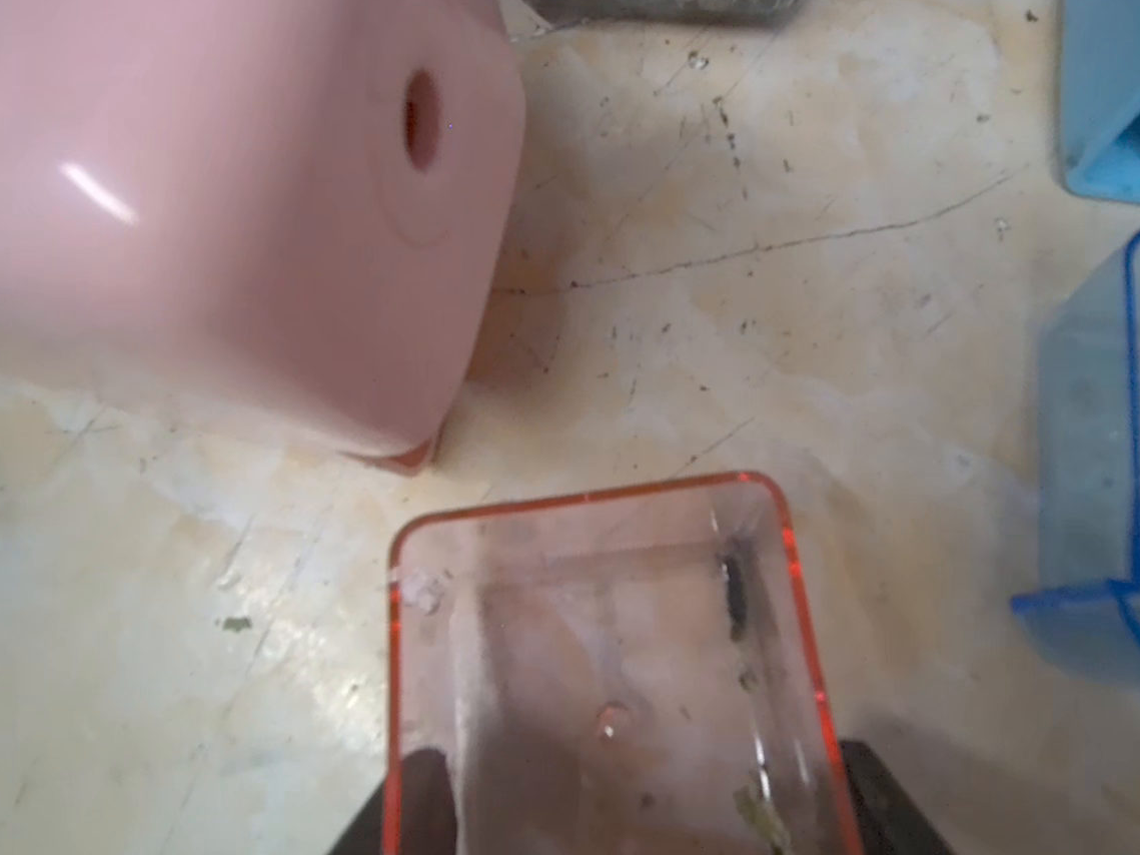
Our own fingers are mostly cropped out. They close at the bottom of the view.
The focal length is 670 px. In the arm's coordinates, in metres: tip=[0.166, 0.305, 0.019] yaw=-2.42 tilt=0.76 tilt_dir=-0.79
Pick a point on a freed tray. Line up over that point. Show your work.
Freed tray: at (597, 660)
Where the gripper would land: (633, 795)
Error right in the image ≈ -0.006 m
Error up in the image ≈ 0.017 m
Image right, in the arm's axes = (cos(yaw), sin(yaw)) = (cos(-2.42), sin(-2.42)) = (-0.751, -0.661)
Image up, in the arm's axes = (-sin(yaw), cos(yaw)) = (0.661, -0.751)
Move = error right · image right + error up · image up = -0.006 · (-0.751, -0.661) + 0.017 · (0.661, -0.751) = (0.016, -0.009) m
Target = tip + move = (0.166, 0.305) + (0.016, -0.009) = (0.182, 0.296) m
Length of the move = √(0.016² + (-0.009)²) = 0.018 m
Already lined up (within 0.02 m)? 0.018 < 0.02, so yes
